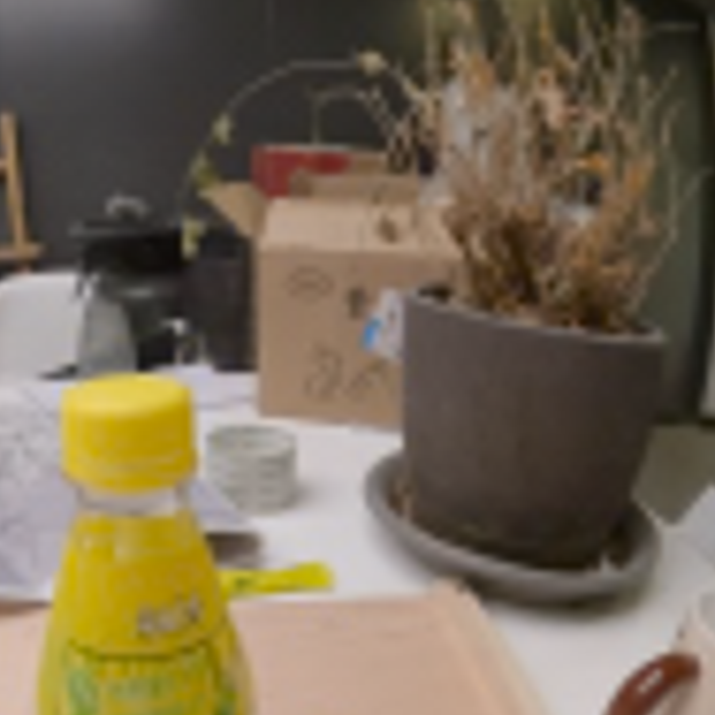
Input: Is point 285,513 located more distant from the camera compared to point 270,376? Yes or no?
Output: no
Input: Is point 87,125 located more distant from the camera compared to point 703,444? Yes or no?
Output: no
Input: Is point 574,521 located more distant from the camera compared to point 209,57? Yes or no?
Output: no
